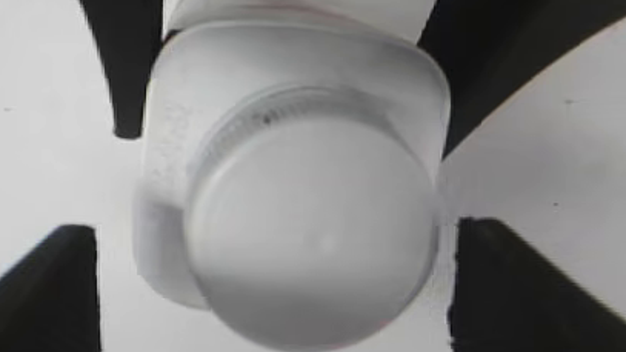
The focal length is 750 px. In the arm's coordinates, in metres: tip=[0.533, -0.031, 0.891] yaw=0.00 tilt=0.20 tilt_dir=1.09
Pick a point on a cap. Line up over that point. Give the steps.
Cap: at (308, 229)
Going straight down, the gripper lands at: (280, 282)
Gap right in the image ≈ 0.004 m
Gap up in the image ≈ 0.010 m
Image right, in the arm's axes = (cos(yaw), sin(yaw)) = (cos(0.00), sin(0.00)) = (1.000, 0.000)
Image up, in the arm's axes = (-sin(yaw), cos(yaw)) = (0.000, 1.000)
Move = gap right * image right + gap up * image up = 0.004 * (1.000, 0.000) + 0.010 * (0.000, 1.000) = (0.004, 0.010) m
Target = tip + move = (0.533, -0.031) + (0.004, 0.010) = (0.537, -0.021) m
Length of the move = sqrt(0.004^2 + 0.010^2) = 0.011 m
Lined up already (within 0.02 m)? 0.011 < 0.02, so yes
